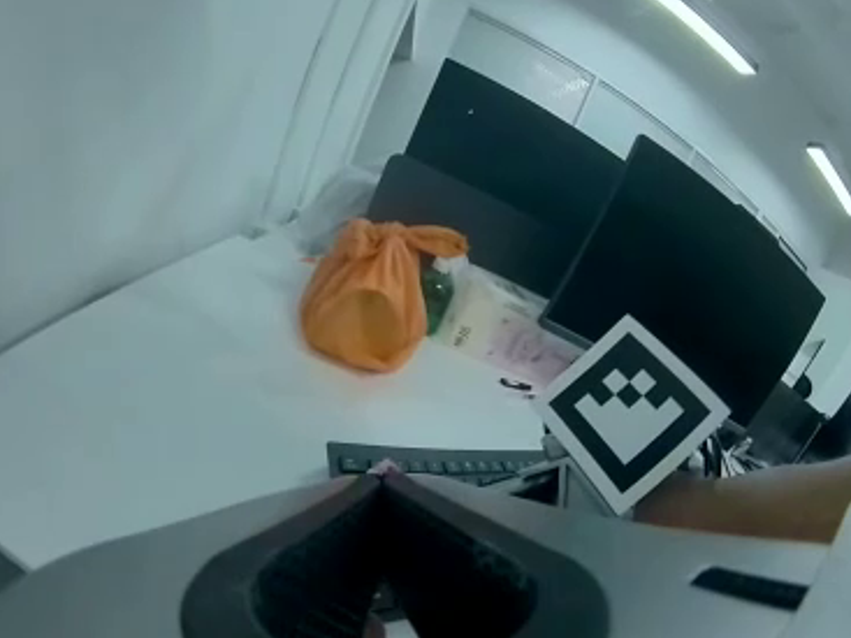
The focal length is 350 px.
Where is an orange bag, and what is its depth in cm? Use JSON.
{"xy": [362, 312], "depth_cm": 38.0}
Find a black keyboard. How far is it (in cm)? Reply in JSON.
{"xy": [481, 467], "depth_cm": 30.8}
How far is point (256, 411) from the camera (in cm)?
29.9
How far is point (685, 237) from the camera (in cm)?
41.9
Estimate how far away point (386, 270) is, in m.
0.40
